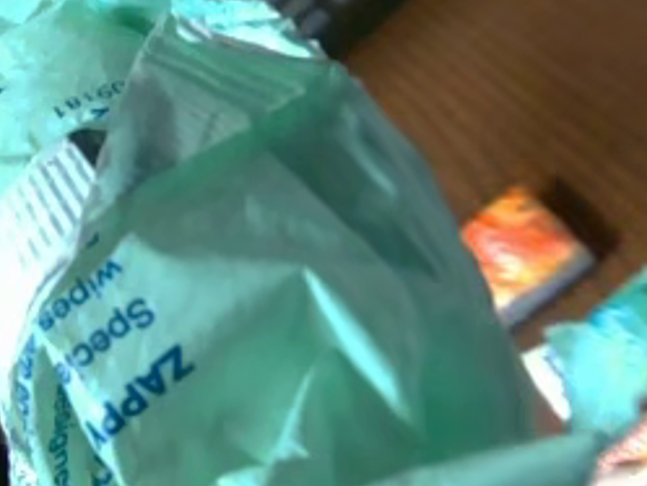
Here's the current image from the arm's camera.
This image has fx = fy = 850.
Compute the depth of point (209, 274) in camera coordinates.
7.3 cm.
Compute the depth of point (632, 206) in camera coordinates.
47.4 cm.
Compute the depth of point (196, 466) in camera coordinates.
6.9 cm.
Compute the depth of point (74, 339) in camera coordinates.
7.0 cm.
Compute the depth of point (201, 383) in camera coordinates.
7.0 cm.
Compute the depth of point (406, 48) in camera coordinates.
59.2 cm.
